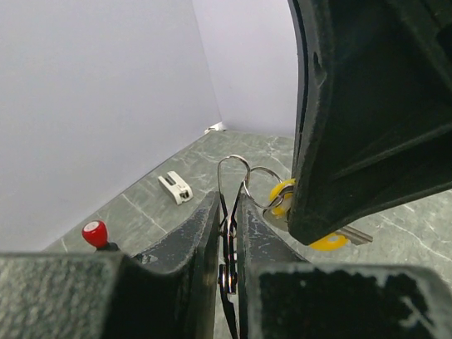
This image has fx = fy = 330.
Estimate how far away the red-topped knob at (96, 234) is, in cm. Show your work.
True size ≈ 3.3 cm
Endpoints: (84, 238), (106, 231)
Size in the image = sqrt((106 - 84)^2 + (238 - 231)^2) = 23 px
Distance from the camera = focal length * true size / size in the image = 330 * 3.3 / 23 = 47.3 cm
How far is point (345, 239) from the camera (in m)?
0.148
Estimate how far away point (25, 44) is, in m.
0.550
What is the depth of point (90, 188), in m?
0.693
